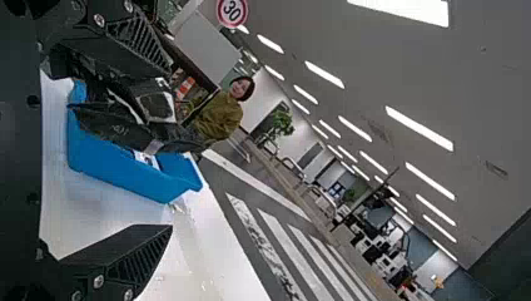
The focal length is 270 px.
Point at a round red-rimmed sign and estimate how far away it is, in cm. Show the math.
Position in the image: (229, 20)
Endpoints: (217, 14), (247, 14)
Apparent span = 247 - 217 = 30 px
Actual span ≈ 40.7 cm
Depth = focal length * actual span / apparent span = 270 * 40.7 / 30 = 366.3 cm
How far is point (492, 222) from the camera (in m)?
5.061
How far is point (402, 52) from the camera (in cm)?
320.3
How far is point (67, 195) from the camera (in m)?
0.366
